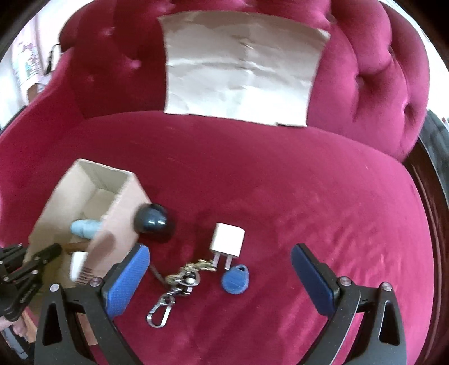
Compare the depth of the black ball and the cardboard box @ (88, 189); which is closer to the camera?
black ball
